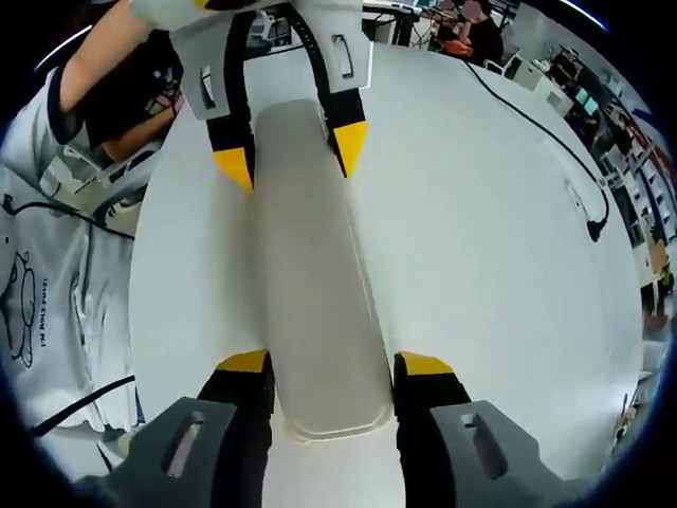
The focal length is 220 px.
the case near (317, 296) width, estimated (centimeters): 5.0
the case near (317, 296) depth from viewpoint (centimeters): 10.3
